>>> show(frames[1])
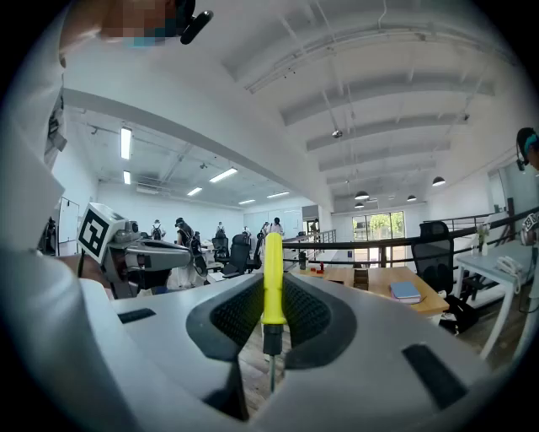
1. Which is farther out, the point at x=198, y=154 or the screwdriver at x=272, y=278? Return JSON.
{"estimate": "point at x=198, y=154"}
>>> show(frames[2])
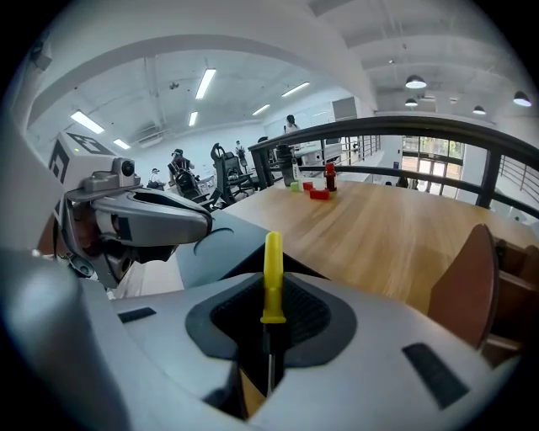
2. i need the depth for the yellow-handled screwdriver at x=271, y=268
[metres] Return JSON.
{"estimate_m": 0.11}
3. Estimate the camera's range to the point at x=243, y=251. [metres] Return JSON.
{"estimate_m": 0.18}
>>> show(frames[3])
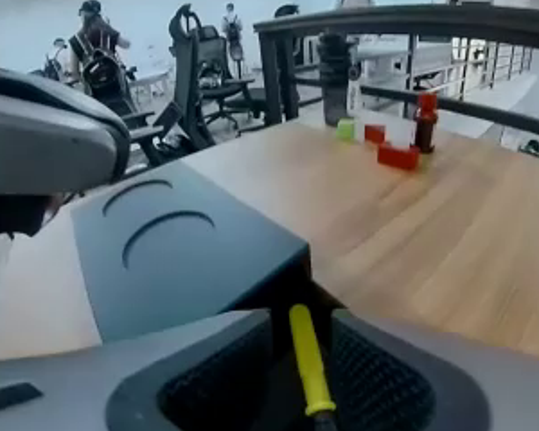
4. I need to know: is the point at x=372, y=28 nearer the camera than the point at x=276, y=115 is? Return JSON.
{"estimate": true}
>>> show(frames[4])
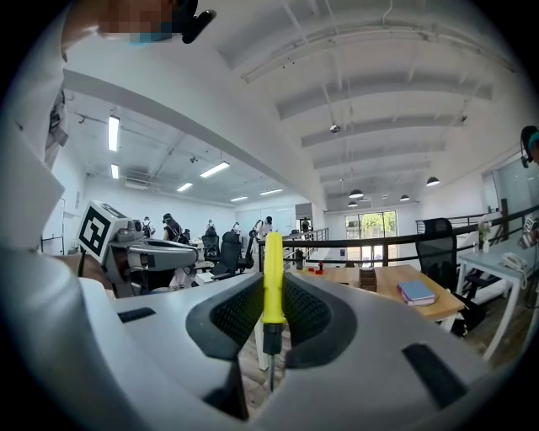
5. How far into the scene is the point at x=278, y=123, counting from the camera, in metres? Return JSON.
{"estimate_m": 2.49}
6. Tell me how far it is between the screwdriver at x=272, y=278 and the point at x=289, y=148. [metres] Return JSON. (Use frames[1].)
{"estimate_m": 3.15}
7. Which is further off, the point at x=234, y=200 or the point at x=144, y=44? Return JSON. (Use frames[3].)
{"estimate": "point at x=144, y=44"}
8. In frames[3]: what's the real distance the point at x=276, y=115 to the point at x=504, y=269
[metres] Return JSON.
{"estimate_m": 1.21}
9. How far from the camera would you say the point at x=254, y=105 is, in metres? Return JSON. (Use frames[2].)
{"estimate_m": 4.93}
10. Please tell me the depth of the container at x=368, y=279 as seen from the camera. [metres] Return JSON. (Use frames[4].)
{"estimate_m": 0.65}
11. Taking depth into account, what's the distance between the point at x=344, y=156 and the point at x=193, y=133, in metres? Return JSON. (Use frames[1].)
{"estimate_m": 4.90}
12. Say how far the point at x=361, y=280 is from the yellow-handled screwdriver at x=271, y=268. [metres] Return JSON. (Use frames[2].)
{"estimate_m": 0.15}
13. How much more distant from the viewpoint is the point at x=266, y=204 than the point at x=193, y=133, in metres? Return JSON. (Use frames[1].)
{"estimate_m": 5.64}
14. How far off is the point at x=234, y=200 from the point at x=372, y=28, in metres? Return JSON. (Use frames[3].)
{"estimate_m": 0.68}
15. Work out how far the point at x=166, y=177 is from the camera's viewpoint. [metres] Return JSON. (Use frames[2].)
{"estimate_m": 4.43}
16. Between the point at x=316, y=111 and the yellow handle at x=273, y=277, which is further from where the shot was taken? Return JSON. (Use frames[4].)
{"estimate": "point at x=316, y=111"}
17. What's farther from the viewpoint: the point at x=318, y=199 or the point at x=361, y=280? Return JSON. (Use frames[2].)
{"estimate": "point at x=318, y=199"}
